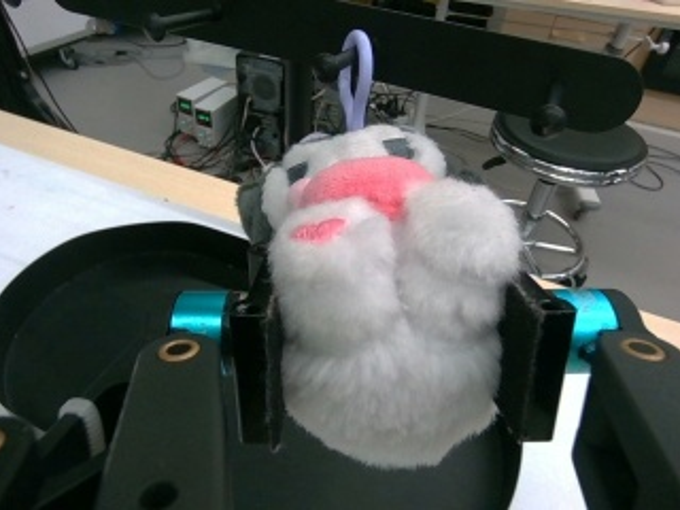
Along the camera's viewing axis, the grey plush toy at (x=381, y=309) is 8.1 centimeters out.
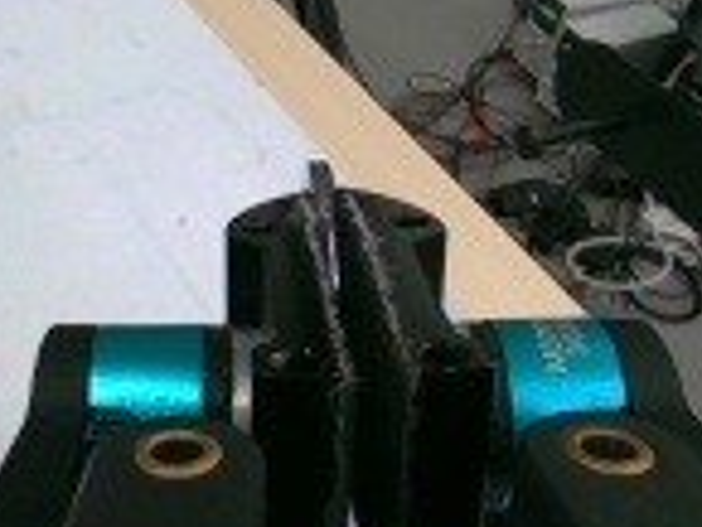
Along the camera's viewing axis, the spot at pixel (x=113, y=461) is 6.8 centimeters out.
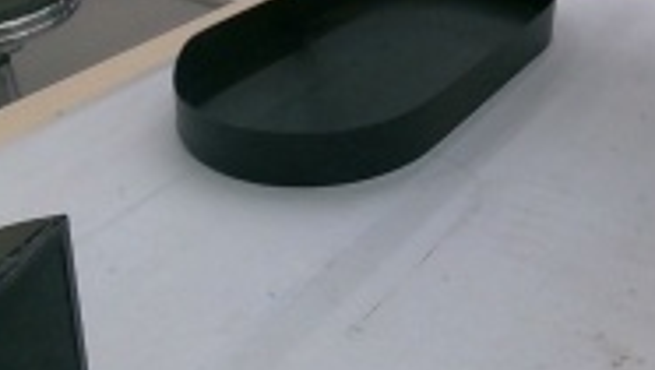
Along the camera's viewing axis, the spot at pixel (x=448, y=234) is 33.4 centimeters out.
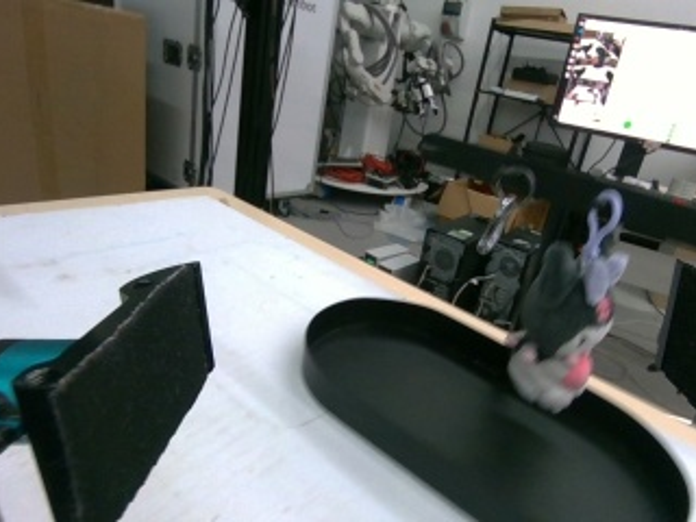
Along the camera's viewing axis, the black bar rack at (x=684, y=225) is 27.1 centimeters out.
